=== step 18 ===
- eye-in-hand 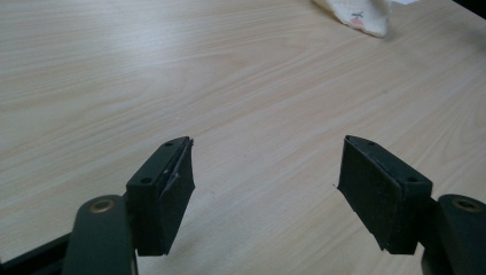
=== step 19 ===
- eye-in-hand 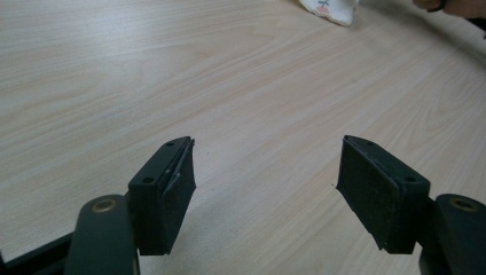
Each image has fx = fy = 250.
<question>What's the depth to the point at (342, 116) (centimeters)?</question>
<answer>Approximately 21.4 cm.</answer>
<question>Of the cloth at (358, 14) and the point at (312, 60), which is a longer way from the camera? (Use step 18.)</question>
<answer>The cloth at (358, 14).</answer>
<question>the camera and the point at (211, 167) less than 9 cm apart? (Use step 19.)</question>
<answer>No.</answer>
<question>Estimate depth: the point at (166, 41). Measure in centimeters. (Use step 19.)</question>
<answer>Approximately 21.1 cm.</answer>
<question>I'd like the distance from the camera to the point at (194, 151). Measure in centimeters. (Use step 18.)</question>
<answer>Approximately 16.6 cm.</answer>
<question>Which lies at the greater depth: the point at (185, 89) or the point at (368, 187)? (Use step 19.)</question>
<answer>The point at (185, 89).</answer>
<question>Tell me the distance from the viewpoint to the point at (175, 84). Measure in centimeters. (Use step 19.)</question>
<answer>Approximately 18.6 cm.</answer>
